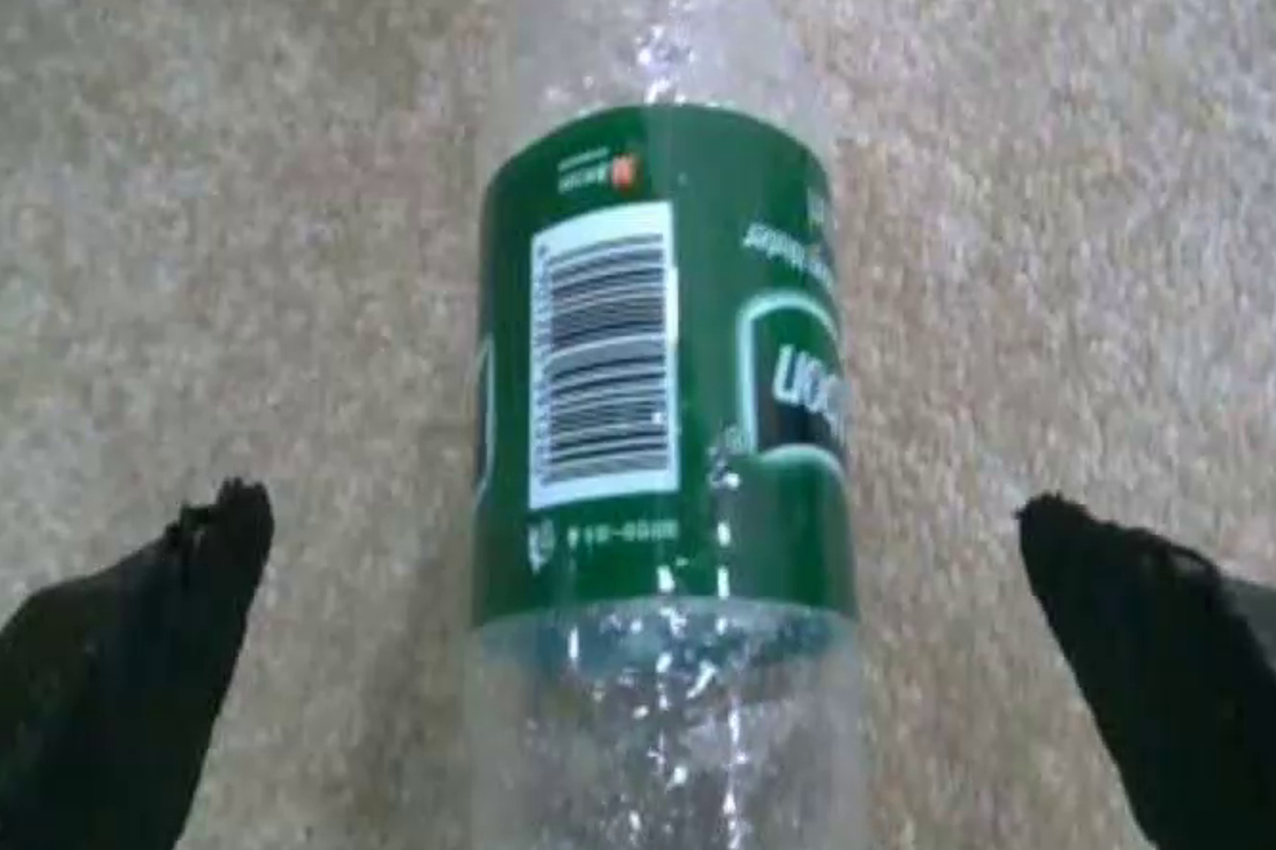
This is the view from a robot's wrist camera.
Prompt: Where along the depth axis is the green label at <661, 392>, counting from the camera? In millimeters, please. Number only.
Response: 129

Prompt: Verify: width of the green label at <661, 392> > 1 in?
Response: Yes.

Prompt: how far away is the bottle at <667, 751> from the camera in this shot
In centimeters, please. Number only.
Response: 12.9

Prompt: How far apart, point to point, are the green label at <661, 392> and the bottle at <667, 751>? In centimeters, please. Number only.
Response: 3.7

